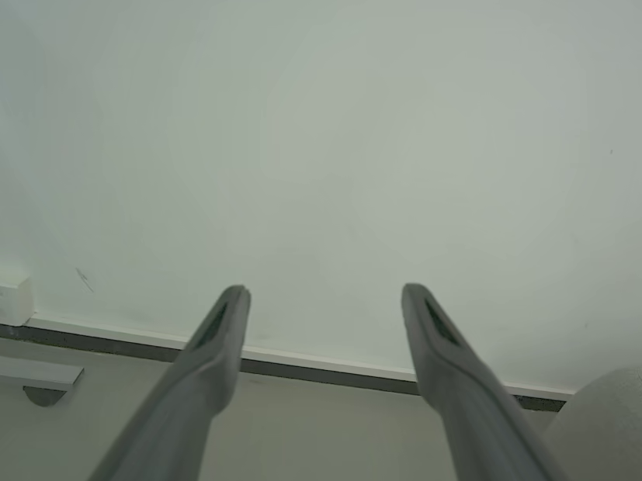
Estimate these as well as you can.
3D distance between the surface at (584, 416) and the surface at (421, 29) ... 0.642 m
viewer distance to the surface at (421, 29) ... 0.561 m
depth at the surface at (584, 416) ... 0.567 m
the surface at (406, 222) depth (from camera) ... 0.682 m
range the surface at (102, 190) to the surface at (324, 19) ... 0.448 m
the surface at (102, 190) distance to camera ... 0.638 m
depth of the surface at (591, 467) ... 0.525 m
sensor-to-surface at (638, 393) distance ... 0.516 m
